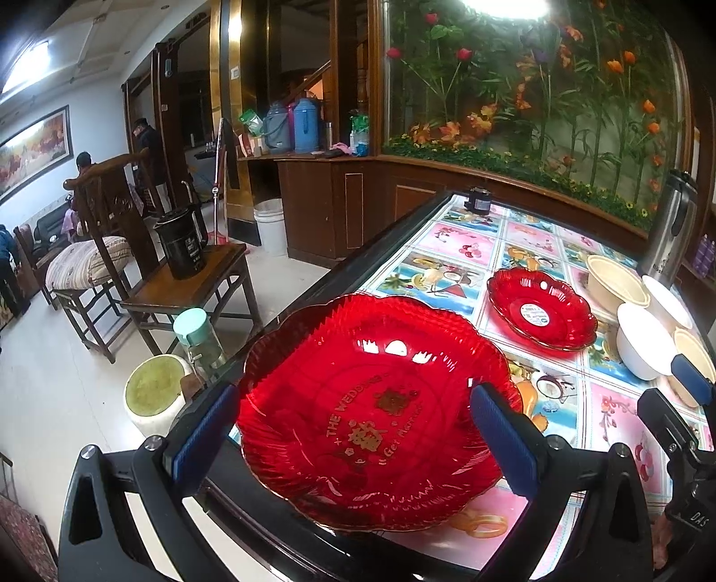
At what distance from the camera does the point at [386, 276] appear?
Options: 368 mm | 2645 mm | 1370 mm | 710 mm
368 mm
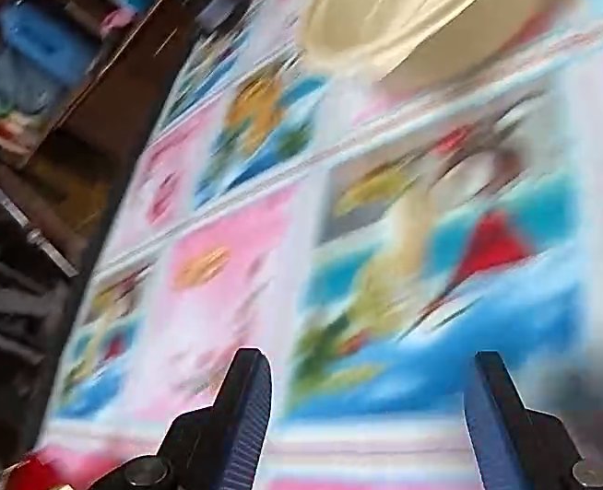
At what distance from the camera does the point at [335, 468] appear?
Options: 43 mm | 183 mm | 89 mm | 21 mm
183 mm
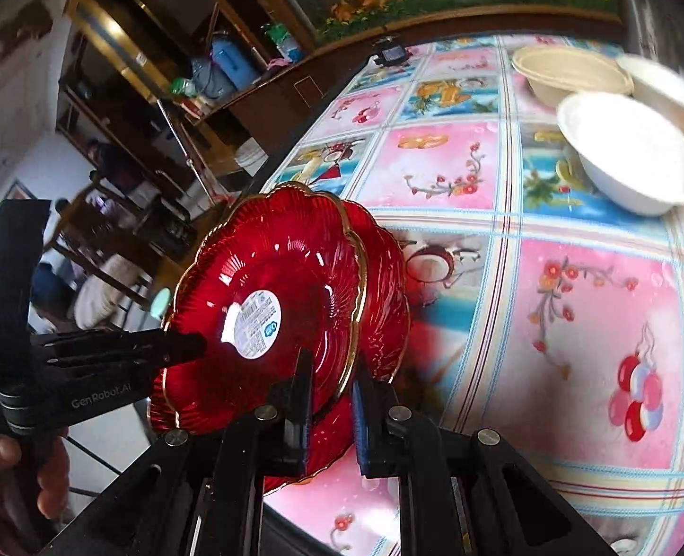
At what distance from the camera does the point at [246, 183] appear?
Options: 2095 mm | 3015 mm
2095 mm
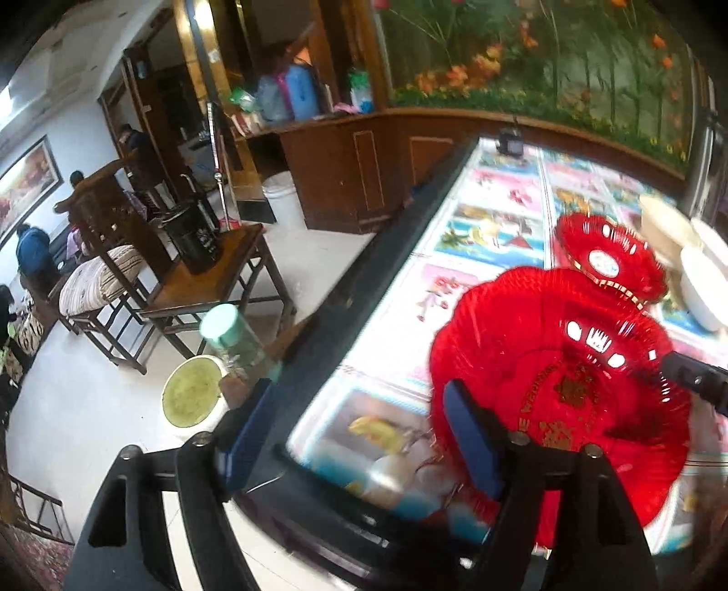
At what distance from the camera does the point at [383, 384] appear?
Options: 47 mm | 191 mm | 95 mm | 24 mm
191 mm
